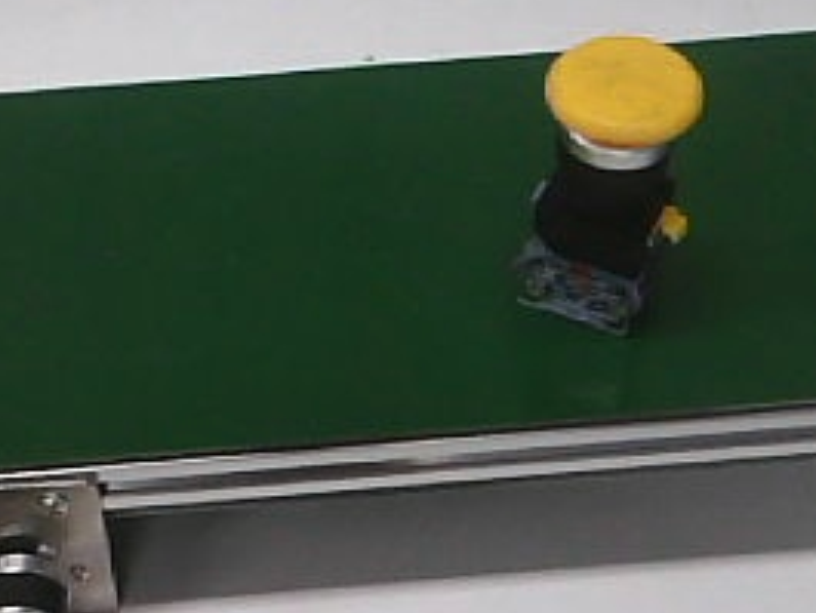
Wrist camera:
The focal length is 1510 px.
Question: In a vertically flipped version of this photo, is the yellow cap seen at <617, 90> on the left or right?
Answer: right

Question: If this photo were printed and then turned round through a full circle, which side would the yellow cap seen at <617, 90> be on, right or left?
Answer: right

